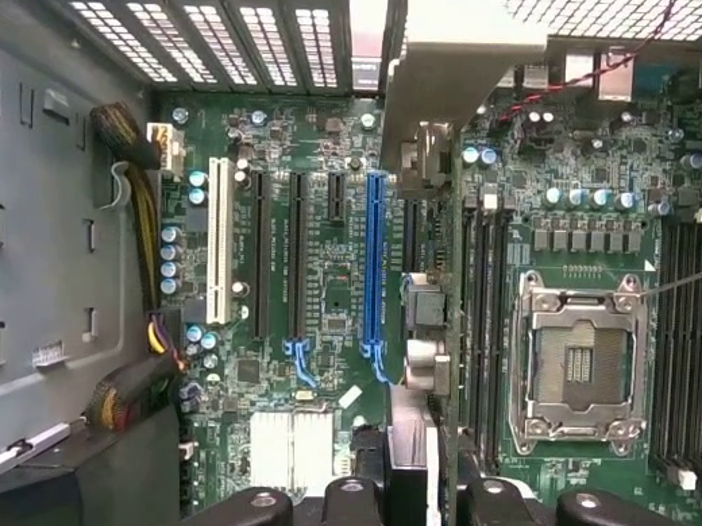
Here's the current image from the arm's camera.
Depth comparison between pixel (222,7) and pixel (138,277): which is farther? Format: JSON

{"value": "pixel (138,277)"}

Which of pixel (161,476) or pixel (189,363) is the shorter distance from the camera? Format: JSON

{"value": "pixel (161,476)"}

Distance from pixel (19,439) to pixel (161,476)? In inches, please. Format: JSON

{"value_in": 3.1}

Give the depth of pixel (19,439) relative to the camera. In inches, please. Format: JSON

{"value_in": 7.3}

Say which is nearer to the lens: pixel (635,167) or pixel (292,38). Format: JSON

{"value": "pixel (292,38)"}

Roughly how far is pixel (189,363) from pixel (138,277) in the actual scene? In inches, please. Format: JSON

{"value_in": 2.1}

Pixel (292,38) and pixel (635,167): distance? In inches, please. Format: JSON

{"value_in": 7.7}

